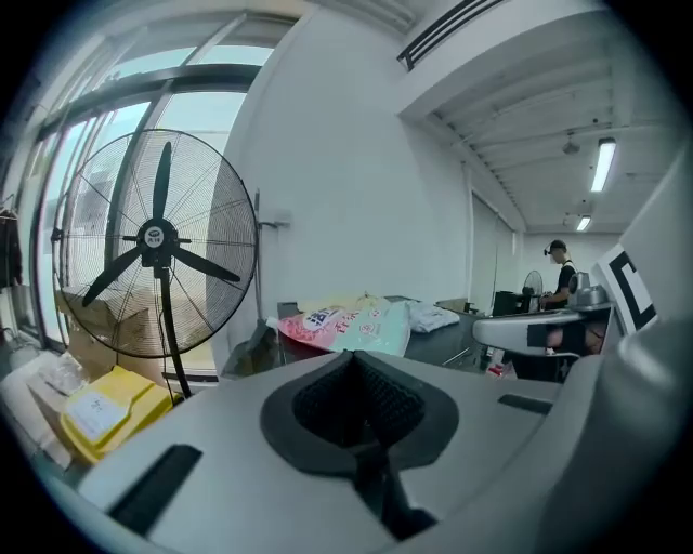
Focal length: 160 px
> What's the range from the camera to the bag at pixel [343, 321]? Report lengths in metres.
That's 0.271 m.
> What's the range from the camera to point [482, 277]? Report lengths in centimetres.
Roughly 214.3 cm.
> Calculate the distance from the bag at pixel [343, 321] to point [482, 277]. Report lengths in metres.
2.839 m or so.
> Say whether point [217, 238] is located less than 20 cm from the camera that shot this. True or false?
false
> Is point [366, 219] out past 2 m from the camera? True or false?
false
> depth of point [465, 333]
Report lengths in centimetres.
Close to 33.7 cm.
